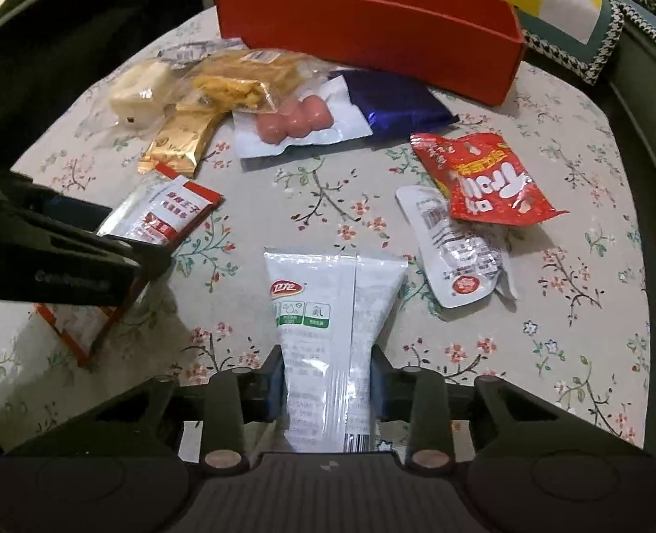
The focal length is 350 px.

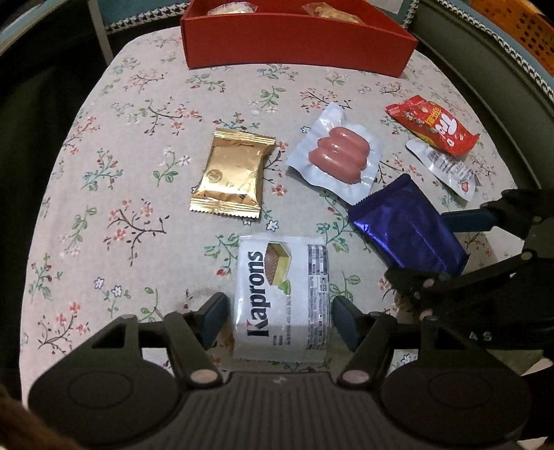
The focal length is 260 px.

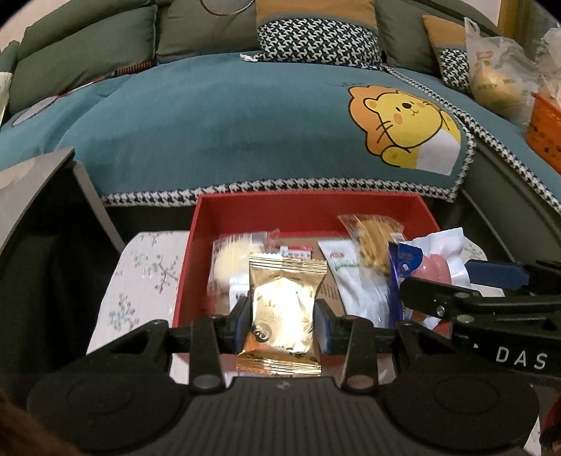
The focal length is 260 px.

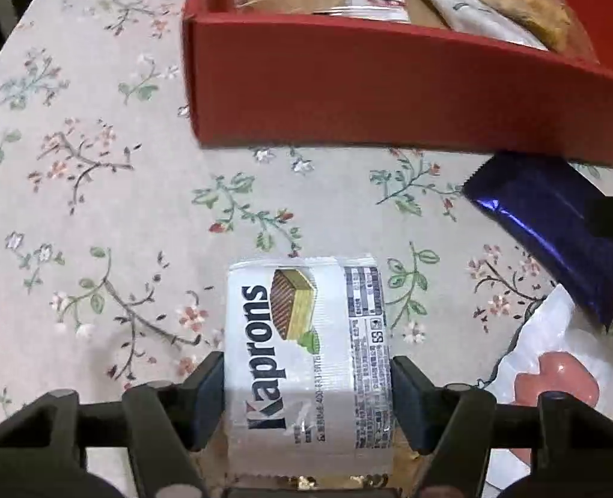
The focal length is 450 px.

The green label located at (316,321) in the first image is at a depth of 0.14 m.
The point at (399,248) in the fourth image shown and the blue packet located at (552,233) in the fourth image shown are 0.08 m apart.
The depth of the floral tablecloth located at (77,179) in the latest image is 0.19 m.
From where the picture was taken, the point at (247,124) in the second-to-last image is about 0.34 m away.
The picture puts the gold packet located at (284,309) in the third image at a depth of 0.15 m.
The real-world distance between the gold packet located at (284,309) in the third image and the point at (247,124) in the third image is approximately 0.28 m.
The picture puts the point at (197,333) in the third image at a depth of 0.09 m.
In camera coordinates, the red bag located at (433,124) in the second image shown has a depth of 0.23 m.
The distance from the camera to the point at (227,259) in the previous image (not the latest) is 0.26 m.
